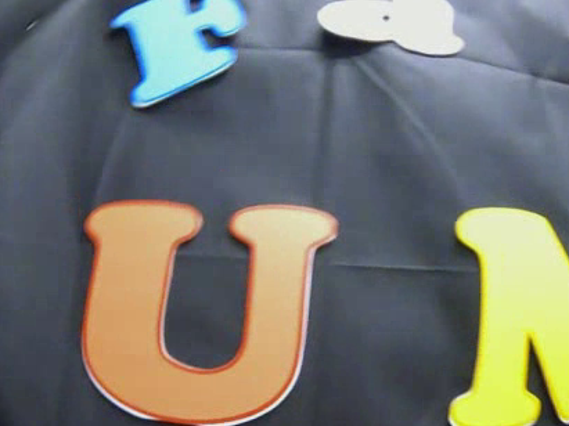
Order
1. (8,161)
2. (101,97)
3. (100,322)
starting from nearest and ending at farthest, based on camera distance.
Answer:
(100,322)
(8,161)
(101,97)

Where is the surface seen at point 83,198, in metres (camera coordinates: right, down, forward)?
(-0.268, -0.033, 0.554)

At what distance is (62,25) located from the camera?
0.68 meters

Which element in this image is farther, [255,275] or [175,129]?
[175,129]

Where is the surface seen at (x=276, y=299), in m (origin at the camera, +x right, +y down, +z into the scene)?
(-0.010, 0.106, 0.472)

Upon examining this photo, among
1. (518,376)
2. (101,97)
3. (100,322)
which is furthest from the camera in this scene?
(101,97)

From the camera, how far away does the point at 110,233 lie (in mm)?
524

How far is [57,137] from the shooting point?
1.925 feet

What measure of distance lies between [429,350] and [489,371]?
0.07 meters

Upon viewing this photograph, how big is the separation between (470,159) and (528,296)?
0.21 m

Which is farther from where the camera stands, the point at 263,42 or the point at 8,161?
the point at 263,42

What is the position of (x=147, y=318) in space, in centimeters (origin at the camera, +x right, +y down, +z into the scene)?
(-15.8, 13.0, 47.3)

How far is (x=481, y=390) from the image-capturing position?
1.311 feet

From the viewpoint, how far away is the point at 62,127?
1.953ft

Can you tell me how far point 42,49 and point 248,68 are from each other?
37.6 centimetres

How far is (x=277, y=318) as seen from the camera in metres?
0.46

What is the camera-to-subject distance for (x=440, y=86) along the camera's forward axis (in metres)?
0.60

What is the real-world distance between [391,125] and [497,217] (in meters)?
0.20

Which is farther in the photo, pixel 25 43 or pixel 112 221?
pixel 25 43

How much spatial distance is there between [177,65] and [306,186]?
1.031 feet

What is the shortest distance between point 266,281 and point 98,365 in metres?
0.23

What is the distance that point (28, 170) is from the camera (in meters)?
0.55

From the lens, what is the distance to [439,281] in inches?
18.35
